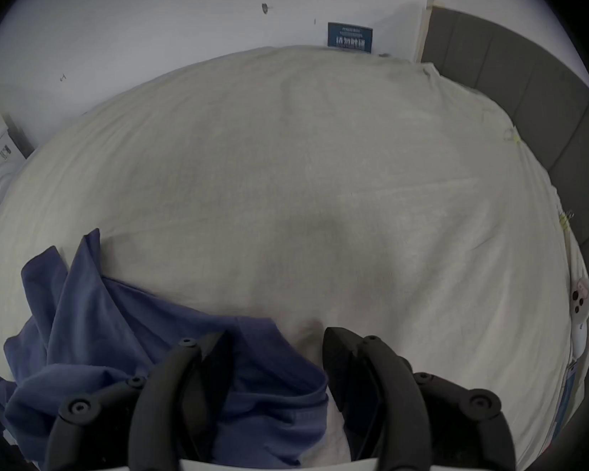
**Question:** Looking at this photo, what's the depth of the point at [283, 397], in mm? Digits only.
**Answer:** 88

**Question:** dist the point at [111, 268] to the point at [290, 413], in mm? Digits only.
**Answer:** 166

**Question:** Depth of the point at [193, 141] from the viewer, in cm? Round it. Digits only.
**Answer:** 19

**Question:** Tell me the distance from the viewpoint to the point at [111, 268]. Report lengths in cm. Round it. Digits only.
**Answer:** 12

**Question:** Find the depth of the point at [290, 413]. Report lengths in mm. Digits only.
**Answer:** 84

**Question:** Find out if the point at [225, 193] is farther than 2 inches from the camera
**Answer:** yep

